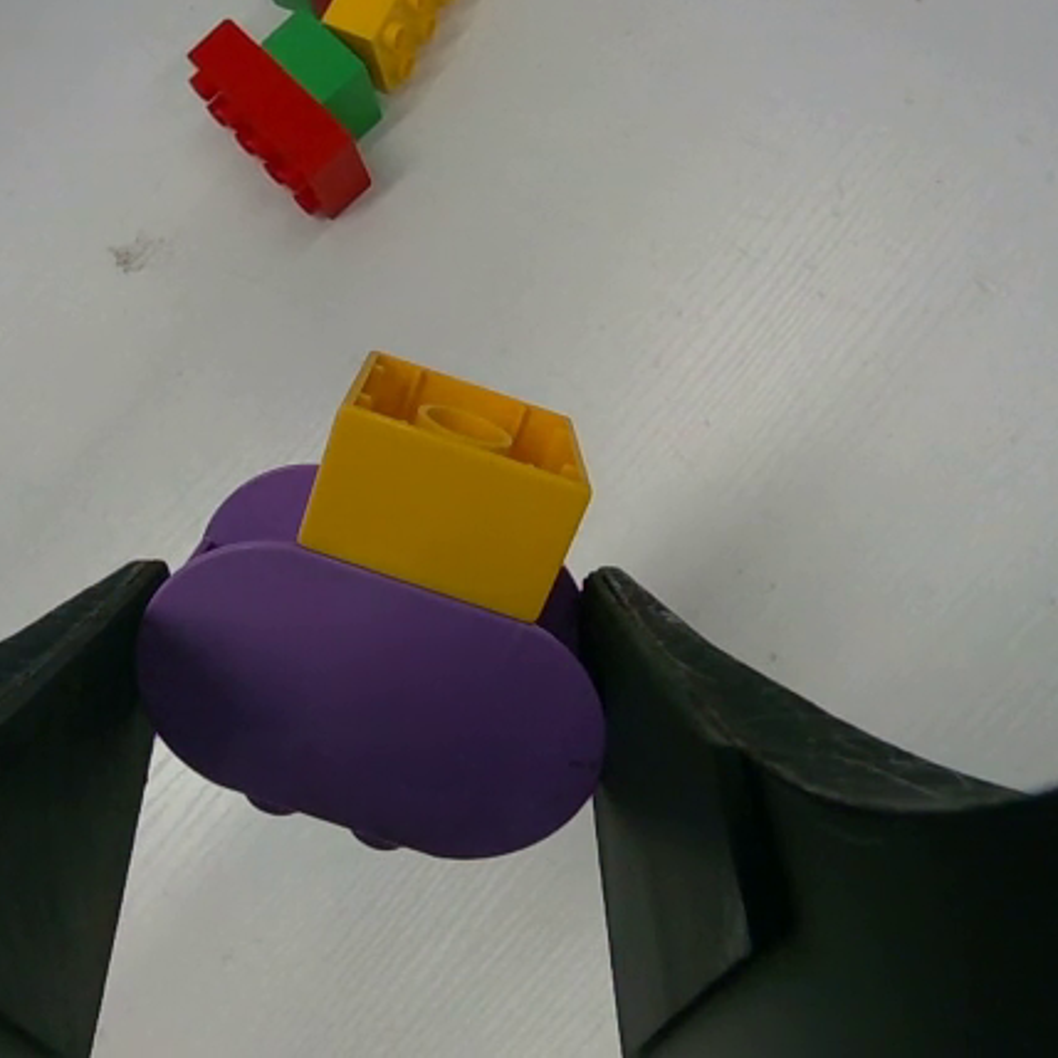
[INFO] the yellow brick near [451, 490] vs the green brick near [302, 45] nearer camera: The yellow brick.
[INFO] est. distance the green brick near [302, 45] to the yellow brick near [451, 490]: 24.0 centimeters.
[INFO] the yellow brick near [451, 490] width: 3.0 centimeters.
